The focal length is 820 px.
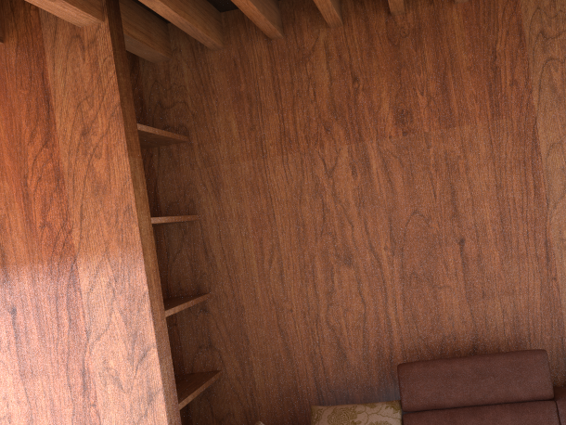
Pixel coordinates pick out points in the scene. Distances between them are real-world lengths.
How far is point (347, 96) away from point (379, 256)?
0.75 metres

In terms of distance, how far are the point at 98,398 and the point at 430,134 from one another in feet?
6.06

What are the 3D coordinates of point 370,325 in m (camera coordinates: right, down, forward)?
(0.41, 0.52, 3.81)

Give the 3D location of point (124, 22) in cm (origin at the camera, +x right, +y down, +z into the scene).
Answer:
(-65, -77, 337)

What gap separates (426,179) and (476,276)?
49cm

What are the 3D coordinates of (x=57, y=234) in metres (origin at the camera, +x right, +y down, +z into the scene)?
(-0.88, 0.09, 3.18)

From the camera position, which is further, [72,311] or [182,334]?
[182,334]

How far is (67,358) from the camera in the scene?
3182mm

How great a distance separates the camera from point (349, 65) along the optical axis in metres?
3.81

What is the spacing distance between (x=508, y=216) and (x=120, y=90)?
178 centimetres

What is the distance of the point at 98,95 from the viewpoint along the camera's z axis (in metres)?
3.14

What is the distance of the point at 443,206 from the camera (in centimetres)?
374

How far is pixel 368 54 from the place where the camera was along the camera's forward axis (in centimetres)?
379

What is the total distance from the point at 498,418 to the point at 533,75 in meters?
1.49

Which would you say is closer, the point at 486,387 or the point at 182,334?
the point at 486,387

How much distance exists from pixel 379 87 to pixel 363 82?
0.25ft

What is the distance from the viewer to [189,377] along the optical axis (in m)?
3.86

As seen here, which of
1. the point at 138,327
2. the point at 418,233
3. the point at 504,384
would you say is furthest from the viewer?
the point at 418,233

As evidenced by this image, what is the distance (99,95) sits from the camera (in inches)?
124

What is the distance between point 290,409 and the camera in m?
3.88

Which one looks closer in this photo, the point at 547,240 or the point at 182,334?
the point at 547,240

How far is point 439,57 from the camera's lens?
3739 mm

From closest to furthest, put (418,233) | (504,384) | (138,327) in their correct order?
1. (138,327)
2. (504,384)
3. (418,233)
